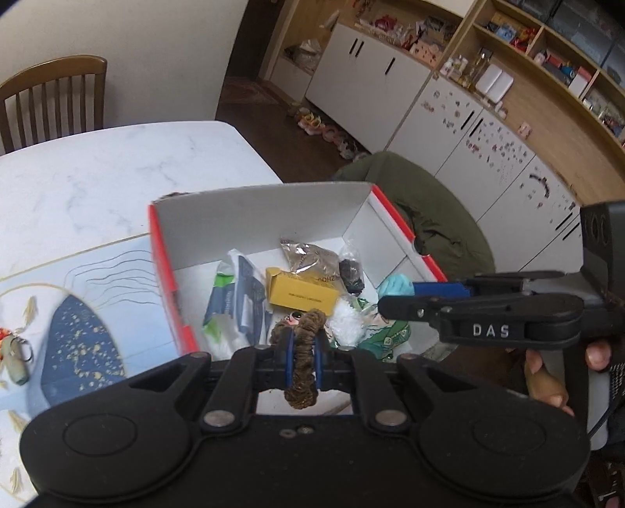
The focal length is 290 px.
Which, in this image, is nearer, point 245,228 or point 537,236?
point 245,228

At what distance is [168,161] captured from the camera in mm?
419

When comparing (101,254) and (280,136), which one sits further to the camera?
(280,136)

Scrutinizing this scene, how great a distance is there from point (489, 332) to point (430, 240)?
57.5 centimetres

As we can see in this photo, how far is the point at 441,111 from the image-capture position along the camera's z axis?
1.496 meters

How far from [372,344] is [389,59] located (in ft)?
6.803

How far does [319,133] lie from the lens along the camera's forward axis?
7.490 feet

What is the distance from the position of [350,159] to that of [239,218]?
2084 millimetres

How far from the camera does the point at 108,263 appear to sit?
0.286 meters

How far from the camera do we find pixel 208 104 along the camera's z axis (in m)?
1.161

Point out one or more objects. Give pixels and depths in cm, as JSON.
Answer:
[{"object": "brown fabric scrunchie", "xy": [303, 363], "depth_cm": 13.4}]

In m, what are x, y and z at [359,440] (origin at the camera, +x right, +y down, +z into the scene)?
(0.011, 0.037, 0.053)

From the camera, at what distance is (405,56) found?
1.513 m

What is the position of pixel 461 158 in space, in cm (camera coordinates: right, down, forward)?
(93.9, -66.0, 151.2)

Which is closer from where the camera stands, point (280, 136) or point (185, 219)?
point (185, 219)

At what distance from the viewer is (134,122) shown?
988 millimetres

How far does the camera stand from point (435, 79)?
4.709 ft

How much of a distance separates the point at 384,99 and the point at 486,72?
2.585 ft
